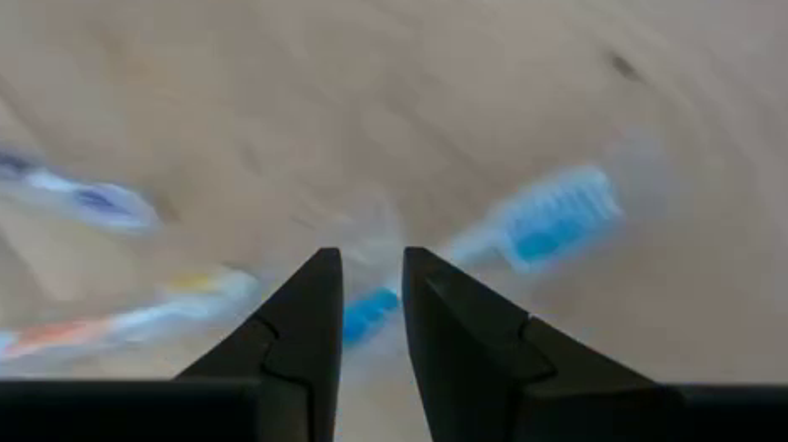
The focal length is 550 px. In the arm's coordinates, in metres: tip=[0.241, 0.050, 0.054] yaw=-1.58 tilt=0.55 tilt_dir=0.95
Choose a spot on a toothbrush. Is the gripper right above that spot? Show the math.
Toothbrush: at (539, 228)
Spot straight below the gripper: (442, 228)
Error right in the picture ≈ 0.027 m
Error up in the picture ≈ 0.002 m
Picture right, in the arm's axes = (cos(yaw), sin(yaw)) = (cos(-1.58), sin(-1.58)) = (-0.009, -1.000)
Picture up, in the arm's axes = (-sin(yaw), cos(yaw)) = (1.000, -0.009)
Move = error right * picture right + error up * picture up = 0.027 * (-0.009, -1.000) + 0.002 * (1.000, -0.009) = (0.002, -0.027) m
New position = tip + move = (0.241, 0.050) + (0.002, -0.027) = (0.243, 0.023) m
Length of the move = sqrt(0.002^2 + (-0.027)^2) = 0.027 m
Lined up (within 0.02 m)? 0.027 >= 0.02, so no
